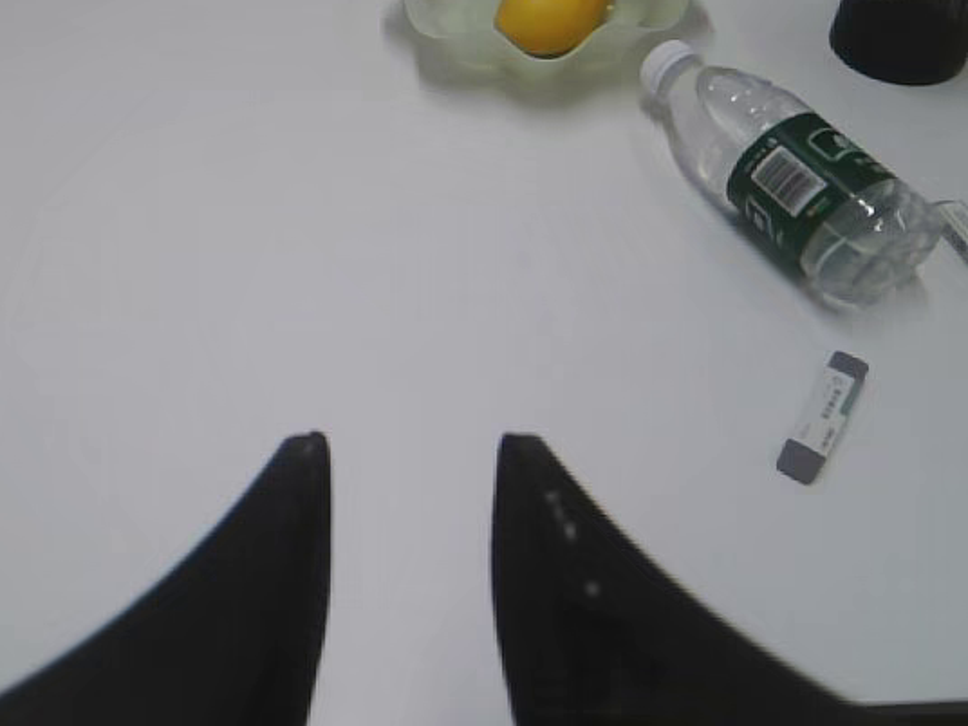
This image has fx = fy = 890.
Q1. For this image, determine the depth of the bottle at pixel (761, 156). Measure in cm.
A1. Its depth is about 43.0 cm.

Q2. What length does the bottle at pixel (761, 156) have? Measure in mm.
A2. Estimated 177 mm.

